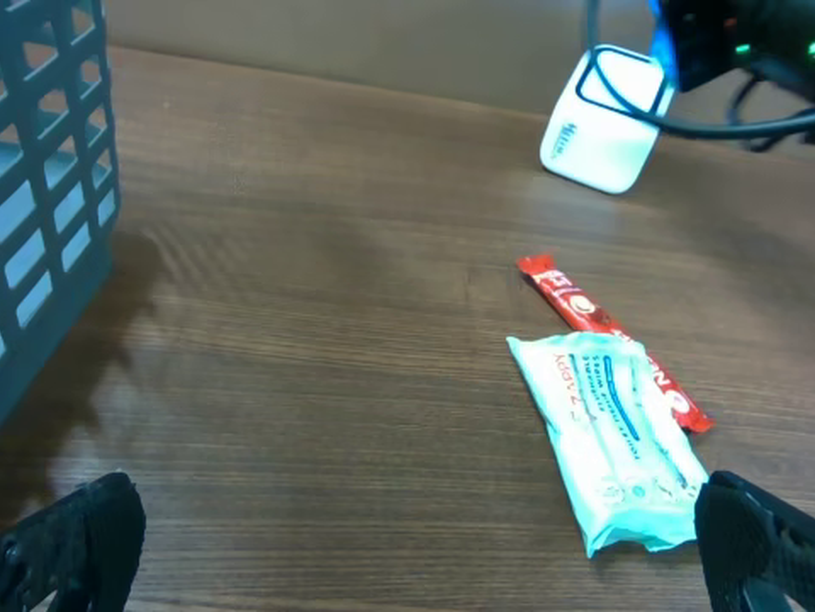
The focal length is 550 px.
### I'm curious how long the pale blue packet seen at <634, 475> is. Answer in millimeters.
The real-world length of the pale blue packet seen at <634, 475> comes to approximately 114 millimeters.

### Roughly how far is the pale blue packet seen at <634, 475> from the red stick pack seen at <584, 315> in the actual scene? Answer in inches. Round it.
The red stick pack seen at <584, 315> lies at a distance from the pale blue packet seen at <634, 475> of about 5 inches.

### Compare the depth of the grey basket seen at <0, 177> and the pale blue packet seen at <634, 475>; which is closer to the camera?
In the depth comparison of the grey basket seen at <0, 177> and the pale blue packet seen at <634, 475>, the closer one is the grey basket.

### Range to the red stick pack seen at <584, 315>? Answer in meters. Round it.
Relative to the camera, the red stick pack seen at <584, 315> sits at a depth of 0.35 meters.

